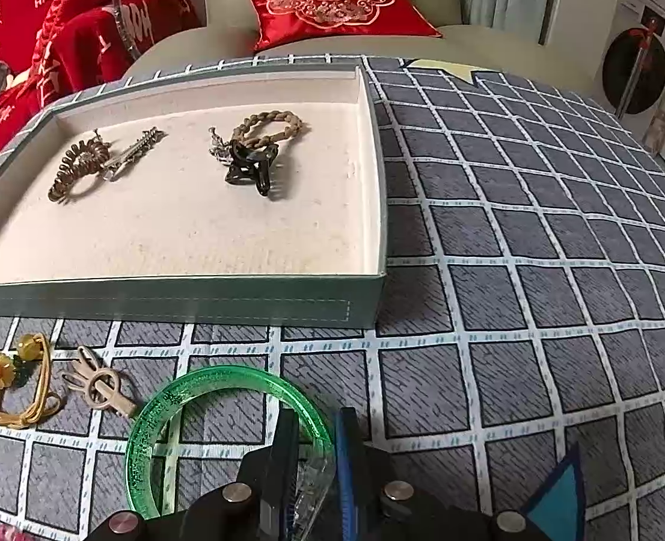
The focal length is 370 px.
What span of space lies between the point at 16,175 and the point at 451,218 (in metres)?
0.337

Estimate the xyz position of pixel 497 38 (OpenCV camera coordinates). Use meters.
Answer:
(0.407, -0.590, 0.720)

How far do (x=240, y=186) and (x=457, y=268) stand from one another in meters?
0.127

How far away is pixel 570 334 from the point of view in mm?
152

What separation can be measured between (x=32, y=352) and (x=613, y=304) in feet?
1.014

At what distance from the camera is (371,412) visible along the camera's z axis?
0.427 ft

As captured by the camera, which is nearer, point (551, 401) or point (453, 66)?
point (551, 401)

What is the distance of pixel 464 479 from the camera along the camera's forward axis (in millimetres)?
113

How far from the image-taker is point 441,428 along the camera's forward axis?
0.414ft

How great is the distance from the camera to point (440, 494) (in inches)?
4.33

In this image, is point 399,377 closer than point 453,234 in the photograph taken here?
Yes

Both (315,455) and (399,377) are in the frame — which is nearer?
(315,455)

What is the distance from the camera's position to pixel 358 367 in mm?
141

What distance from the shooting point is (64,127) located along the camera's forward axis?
271 millimetres

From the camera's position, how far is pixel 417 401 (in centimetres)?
13.3

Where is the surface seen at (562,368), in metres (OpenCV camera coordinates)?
(0.106, 0.040, 0.141)

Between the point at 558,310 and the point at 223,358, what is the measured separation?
16.0 cm

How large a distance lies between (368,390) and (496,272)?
0.301 feet

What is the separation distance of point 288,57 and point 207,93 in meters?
0.143

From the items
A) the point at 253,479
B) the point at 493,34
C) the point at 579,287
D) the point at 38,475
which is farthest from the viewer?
the point at 493,34

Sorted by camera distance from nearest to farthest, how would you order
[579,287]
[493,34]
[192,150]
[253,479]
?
[253,479] < [579,287] < [192,150] < [493,34]

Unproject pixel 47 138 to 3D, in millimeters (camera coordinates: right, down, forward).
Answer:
(-261, -138, 256)

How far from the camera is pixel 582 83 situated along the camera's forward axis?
0.591 m
